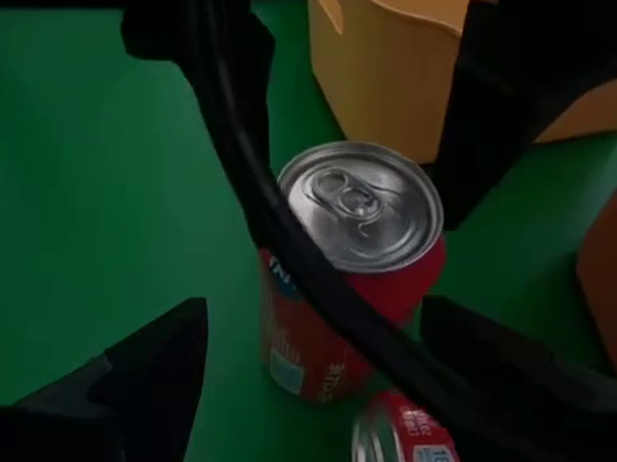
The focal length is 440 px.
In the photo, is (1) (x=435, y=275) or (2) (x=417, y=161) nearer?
(1) (x=435, y=275)

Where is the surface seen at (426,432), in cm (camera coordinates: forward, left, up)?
(16.4, -4.2, -7.3)

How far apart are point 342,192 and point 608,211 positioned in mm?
174

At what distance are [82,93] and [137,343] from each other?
0.343m

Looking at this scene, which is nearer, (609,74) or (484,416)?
(484,416)

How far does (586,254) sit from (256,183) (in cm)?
25.2

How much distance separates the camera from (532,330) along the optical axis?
0.260 metres

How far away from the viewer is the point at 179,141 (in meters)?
0.327

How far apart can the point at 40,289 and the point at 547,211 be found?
32.8cm

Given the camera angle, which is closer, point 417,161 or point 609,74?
point 609,74

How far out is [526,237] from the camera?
0.982 ft

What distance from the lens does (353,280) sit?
14.0 centimetres

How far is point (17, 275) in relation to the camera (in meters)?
0.248

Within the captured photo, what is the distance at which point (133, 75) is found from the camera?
0.370 m

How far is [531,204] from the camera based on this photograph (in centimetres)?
31.7

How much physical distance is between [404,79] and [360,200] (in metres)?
0.135

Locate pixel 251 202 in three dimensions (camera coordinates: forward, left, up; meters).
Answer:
(0.076, 0.010, 0.005)

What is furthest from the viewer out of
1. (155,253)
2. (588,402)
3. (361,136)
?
(361,136)

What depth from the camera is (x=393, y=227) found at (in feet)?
0.479

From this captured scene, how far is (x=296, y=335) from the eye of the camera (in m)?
0.172

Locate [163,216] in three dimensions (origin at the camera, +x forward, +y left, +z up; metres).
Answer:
(0.284, 0.096, 0.009)

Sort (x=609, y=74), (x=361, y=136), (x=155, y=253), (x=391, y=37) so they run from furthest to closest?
(x=361, y=136)
(x=155, y=253)
(x=391, y=37)
(x=609, y=74)

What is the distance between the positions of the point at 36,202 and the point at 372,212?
0.800 feet
